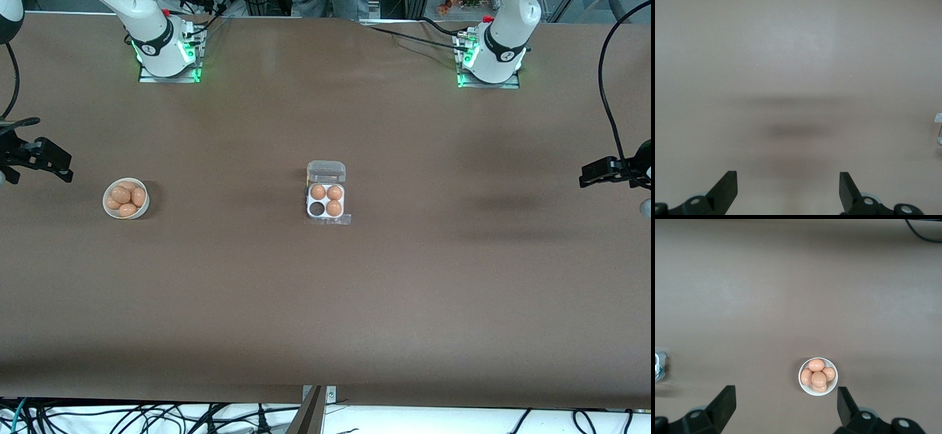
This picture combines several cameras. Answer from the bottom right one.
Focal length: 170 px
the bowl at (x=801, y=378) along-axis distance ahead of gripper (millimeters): 350
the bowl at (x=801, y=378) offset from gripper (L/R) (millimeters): 21 to the right
